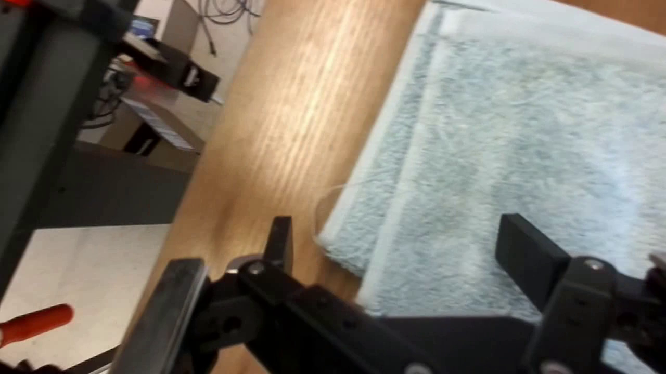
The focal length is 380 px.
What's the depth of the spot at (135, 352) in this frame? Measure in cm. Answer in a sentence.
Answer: The camera sees the spot at (135, 352) at a depth of 8.1 centimetres.
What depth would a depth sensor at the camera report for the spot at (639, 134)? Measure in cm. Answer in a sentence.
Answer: The photo places the spot at (639, 134) at a depth of 18.7 centimetres.
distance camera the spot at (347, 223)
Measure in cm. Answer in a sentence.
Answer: The estimated depth of the spot at (347, 223) from the camera is 20.3 centimetres.
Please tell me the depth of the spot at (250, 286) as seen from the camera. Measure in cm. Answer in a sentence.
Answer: The camera is separated from the spot at (250, 286) by 10.5 centimetres.
